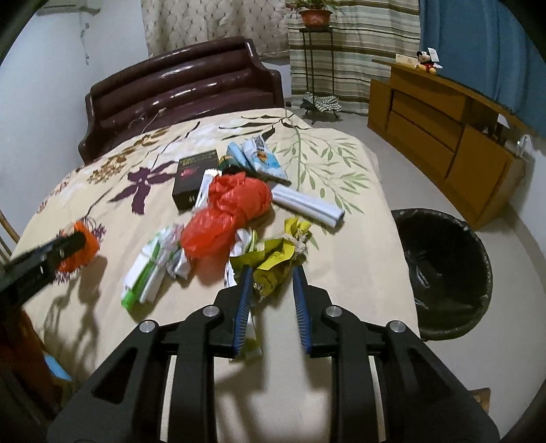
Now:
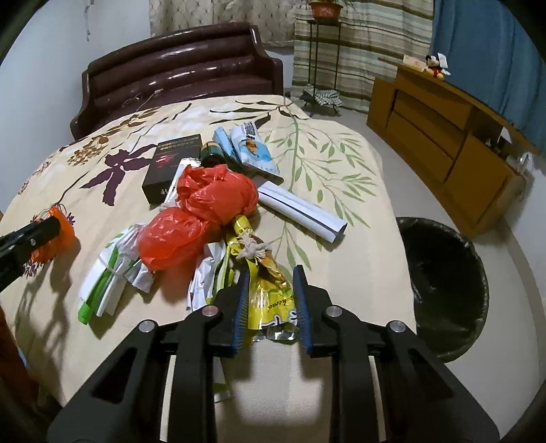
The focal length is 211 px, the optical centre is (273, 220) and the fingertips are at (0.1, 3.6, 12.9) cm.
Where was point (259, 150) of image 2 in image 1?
[268, 159]
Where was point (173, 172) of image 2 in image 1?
[199, 182]
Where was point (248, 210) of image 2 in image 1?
[266, 207]
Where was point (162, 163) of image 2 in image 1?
[187, 176]
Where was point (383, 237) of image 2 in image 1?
[377, 221]
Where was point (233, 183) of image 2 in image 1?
[253, 186]
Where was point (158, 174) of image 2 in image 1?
[185, 184]
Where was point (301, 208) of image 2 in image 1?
[307, 202]
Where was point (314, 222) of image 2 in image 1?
[318, 212]
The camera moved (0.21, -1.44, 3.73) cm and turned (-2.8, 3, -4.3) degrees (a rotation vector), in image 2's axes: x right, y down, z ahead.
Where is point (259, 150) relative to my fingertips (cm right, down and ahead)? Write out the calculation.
Same point in image 1: (268, 159)
Lens distortion: small
Corrected for the turn = (268, 159) rotated by (2.8, -3, 4.3) degrees = (262, 147)
Parallax in x = 262 - 259 = 3 px, too small to triangulate
Depth by eye ≈ 19.3 cm
Right of the camera ≈ -1.3 cm
Down from the camera ≈ -6.7 cm
From the fingertips = (right, down, depth) - fingertips = (-1.3, -6.7, 19.3) - (0.1, 3.6, 12.9) = (-1.4, -10.3, 6.4) cm
Would closing now pinch that exact spot? no
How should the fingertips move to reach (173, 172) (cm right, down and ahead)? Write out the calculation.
Same point in image 1: (199, 182)
Lens distortion: too large to triangulate
Depth by eye ≈ 17.4 cm
Right of the camera ≈ -9.1 cm
Down from the camera ≈ -4.3 cm
From the fingertips = (right, down, depth) - fingertips = (-9.1, -4.3, 17.4) - (0.1, 3.6, 12.9) = (-9.2, -7.9, 4.5) cm
Would closing now pinch that exact spot? no
